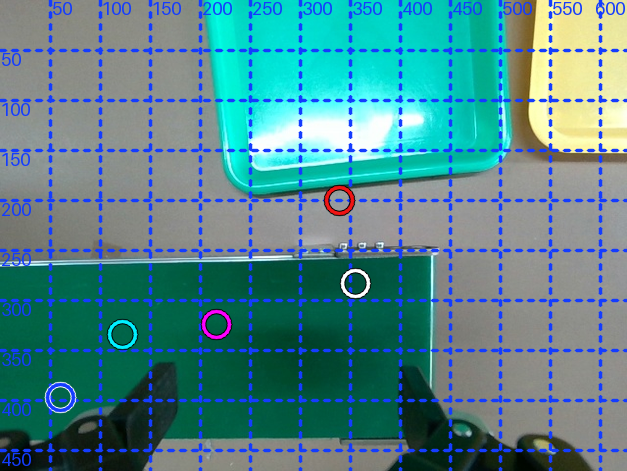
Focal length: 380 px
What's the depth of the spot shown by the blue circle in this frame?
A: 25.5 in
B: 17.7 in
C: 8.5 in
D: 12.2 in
D

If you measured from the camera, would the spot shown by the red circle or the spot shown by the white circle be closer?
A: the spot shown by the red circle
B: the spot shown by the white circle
B

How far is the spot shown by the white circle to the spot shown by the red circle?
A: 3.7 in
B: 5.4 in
A

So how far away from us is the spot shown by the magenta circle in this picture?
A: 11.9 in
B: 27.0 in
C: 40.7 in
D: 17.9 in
A

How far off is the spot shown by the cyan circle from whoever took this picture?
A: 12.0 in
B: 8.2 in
A

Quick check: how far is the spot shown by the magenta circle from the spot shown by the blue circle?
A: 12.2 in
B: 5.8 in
B

